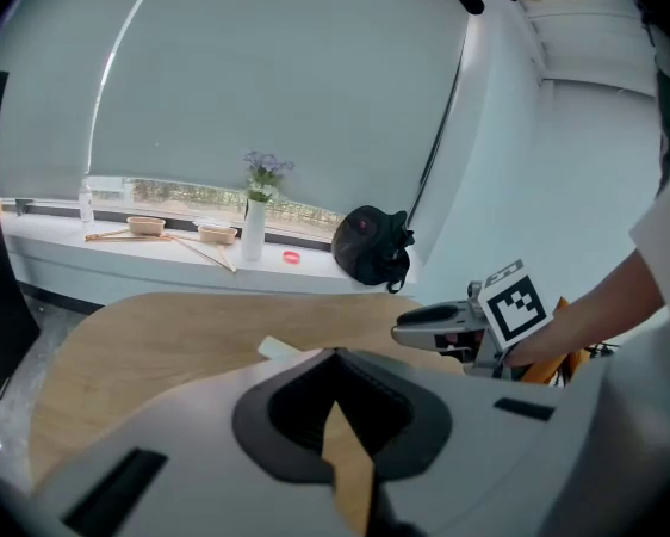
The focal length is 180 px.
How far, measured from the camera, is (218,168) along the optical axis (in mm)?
595

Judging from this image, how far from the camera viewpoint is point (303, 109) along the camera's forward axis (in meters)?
0.59

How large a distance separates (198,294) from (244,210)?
1.937 feet

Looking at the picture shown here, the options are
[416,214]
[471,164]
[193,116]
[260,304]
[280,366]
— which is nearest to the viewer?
[280,366]

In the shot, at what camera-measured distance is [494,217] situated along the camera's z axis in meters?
0.98

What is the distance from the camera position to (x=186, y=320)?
0.921 feet

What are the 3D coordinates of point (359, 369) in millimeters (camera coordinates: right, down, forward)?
(12, 50, 83)

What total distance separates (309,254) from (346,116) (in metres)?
0.69

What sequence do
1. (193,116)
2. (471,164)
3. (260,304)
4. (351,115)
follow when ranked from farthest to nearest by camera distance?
(471,164), (351,115), (193,116), (260,304)

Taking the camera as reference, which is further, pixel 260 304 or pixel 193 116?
pixel 193 116

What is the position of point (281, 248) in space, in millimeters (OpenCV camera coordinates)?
(-268, -99, 883)

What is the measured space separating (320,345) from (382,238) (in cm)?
51.9

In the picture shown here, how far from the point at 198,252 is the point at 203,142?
1.444 feet

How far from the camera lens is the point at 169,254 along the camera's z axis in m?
0.52

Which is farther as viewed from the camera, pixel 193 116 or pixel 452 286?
pixel 452 286

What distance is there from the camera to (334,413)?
9.11 inches

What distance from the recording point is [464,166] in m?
0.77

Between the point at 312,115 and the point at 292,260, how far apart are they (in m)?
0.65

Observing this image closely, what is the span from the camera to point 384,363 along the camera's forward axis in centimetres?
8.8

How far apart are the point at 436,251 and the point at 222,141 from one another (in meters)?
1.19

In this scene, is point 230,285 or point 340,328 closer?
point 340,328

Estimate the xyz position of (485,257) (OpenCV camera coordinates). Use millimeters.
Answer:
(1061, -72, 1055)

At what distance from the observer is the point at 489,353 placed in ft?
0.48
